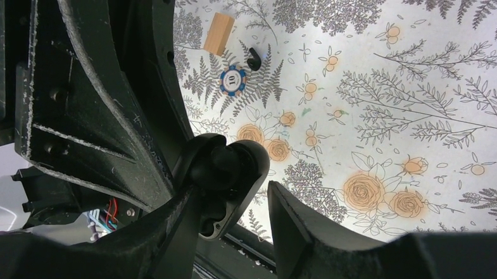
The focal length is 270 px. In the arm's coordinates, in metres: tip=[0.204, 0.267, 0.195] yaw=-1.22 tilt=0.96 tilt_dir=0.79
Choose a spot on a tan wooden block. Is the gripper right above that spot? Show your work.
Tan wooden block: pixel (222, 21)
Going straight down, the gripper lands at: (234, 187)
Error right in the image ~ -0.124 m
Error up in the image ~ 0.182 m
Image right, in the arm's axes = (cos(yaw), sin(yaw)) = (cos(-1.22), sin(-1.22)) = (0.344, -0.939)
Image up, in the arm's axes = (-sin(yaw), cos(yaw)) = (0.939, 0.344)
Move = error right * image right + error up * image up = -0.124 * (0.344, -0.939) + 0.182 * (0.939, 0.344) = (0.128, 0.179) m
Goal = tip + move = (0.204, 0.267) + (0.128, 0.179) = (0.332, 0.446) m
Distance to move = sqrt(0.128**2 + 0.179**2) = 0.220 m
Lined up (within 0.02 m)? 0.220 >= 0.02, so no
